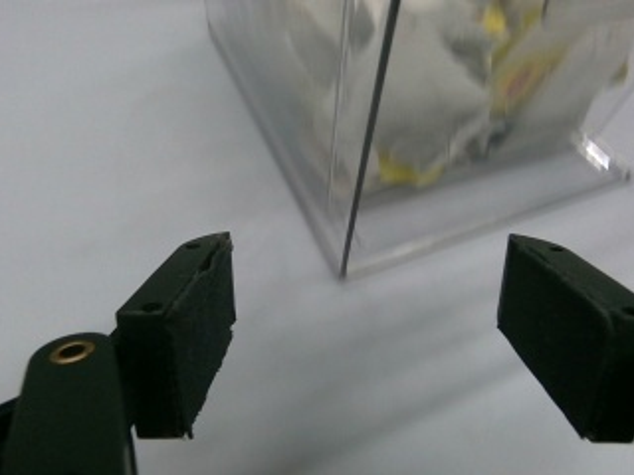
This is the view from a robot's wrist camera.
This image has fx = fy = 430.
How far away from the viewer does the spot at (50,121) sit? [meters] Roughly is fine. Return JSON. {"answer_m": 0.20}
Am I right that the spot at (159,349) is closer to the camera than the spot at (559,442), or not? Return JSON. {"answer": true}
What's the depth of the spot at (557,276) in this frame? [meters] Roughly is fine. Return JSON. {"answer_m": 0.08}
